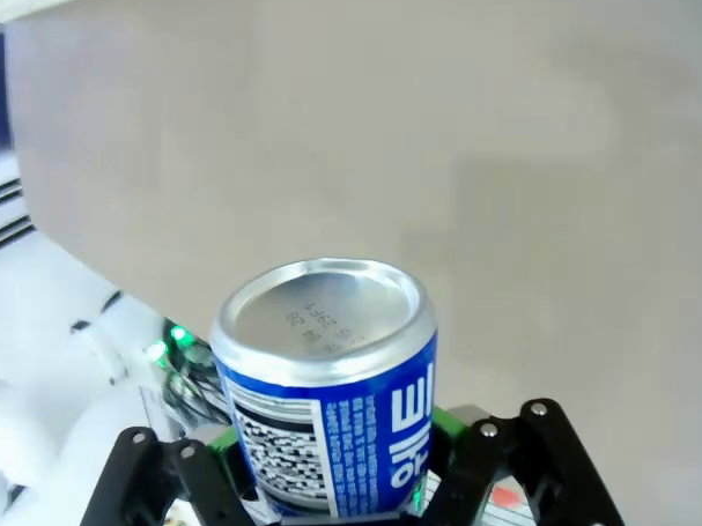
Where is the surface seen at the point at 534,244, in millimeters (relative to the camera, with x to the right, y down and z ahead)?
(110, -11, 232)

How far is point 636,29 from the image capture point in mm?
157

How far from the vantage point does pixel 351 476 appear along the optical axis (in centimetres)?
9.0

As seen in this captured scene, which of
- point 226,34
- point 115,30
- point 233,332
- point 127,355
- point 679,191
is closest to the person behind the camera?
point 233,332

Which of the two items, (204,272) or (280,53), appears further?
(204,272)

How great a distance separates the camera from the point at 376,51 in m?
0.23

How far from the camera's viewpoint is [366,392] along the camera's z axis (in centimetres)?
8.3

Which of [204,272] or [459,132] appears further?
[204,272]

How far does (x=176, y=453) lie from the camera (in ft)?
0.30

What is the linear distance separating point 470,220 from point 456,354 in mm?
100

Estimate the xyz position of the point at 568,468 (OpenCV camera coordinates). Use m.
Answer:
(0.051, 0.048, 0.079)

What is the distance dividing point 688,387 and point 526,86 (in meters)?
0.23

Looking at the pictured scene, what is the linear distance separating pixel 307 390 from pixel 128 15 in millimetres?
383

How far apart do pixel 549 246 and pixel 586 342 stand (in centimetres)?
7.2

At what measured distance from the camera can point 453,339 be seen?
281 mm

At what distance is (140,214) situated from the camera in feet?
1.26

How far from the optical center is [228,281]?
360 millimetres
